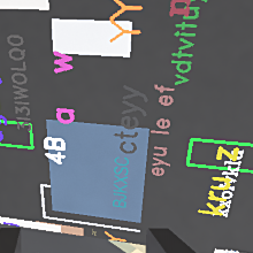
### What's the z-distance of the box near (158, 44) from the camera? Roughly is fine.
21 centimeters

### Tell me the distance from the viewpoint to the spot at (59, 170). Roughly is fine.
25 centimeters

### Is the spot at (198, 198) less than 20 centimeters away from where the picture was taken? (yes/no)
no

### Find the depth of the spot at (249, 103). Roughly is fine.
22 centimeters

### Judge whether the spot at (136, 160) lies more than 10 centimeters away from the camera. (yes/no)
yes

